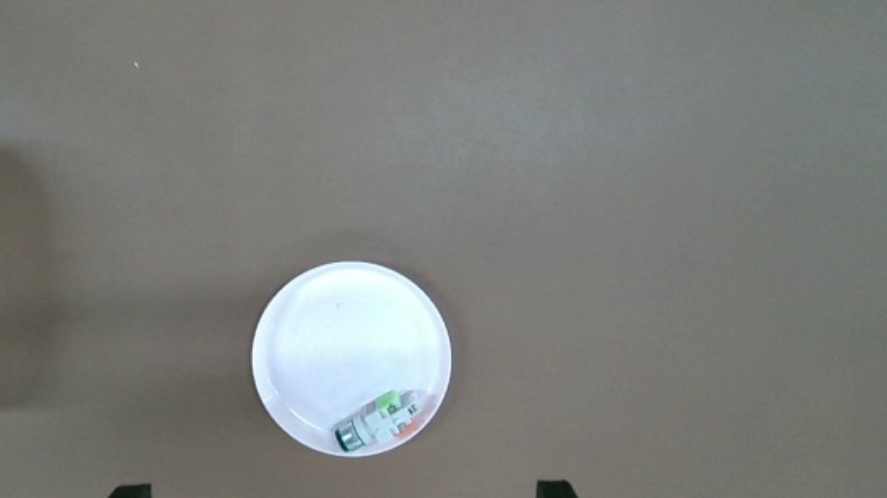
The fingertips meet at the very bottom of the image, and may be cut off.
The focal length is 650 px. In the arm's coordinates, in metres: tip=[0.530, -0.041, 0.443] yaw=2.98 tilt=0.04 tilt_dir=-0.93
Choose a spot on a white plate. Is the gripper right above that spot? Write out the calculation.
White plate: pixel (352, 332)
Where the gripper would land: (385, 280)
Gap right in the picture ≈ -0.032 m
Gap up in the picture ≈ -0.049 m
Picture right, in the arm's axes = (cos(yaw), sin(yaw)) = (cos(2.98), sin(2.98)) = (-0.987, 0.161)
Picture up, in the arm's axes = (-sin(yaw), cos(yaw)) = (-0.161, -0.987)
Move = gap right × picture right + gap up × picture up = -0.032 × (-0.987, 0.161) + (-0.049) × (-0.161, -0.987) = (0.039, 0.043) m
New position = tip + move = (0.530, -0.041) + (0.039, 0.043) = (0.569, 0.002) m
Length of the move = √(0.039² + 0.043²) = 0.058 m
Lined up (within 0.02 m)? 0.058 ≥ 0.02, so no
